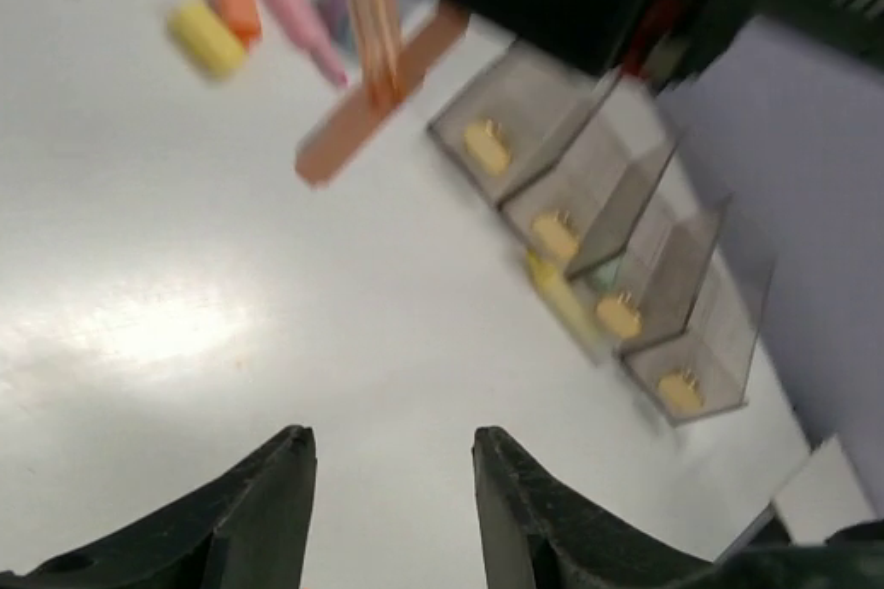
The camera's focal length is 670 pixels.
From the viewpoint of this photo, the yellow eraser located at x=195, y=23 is 37 cm away.
